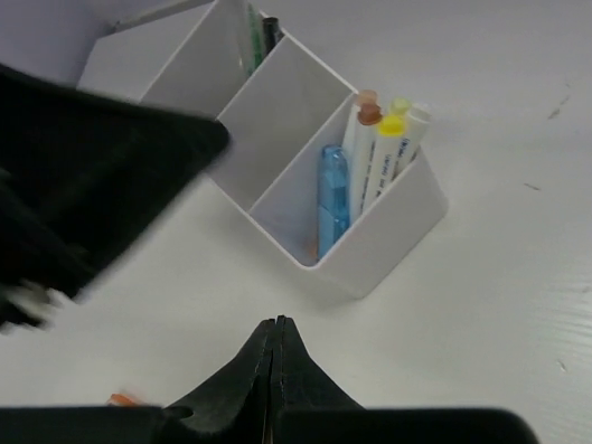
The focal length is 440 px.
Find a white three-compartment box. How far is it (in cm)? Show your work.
Position in the image: (284, 112)
Opposite edges: (226, 194), (339, 76)
Span in the image = √((339 - 226)² + (194 - 76)²) = 163 px
True span ≈ 10.5 cm
Distance = focal length × true span / span in the image = 440 × 10.5 / 163 = 28.3 cm
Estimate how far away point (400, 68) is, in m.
0.349
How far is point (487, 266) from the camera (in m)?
0.267
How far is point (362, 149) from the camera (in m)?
0.232
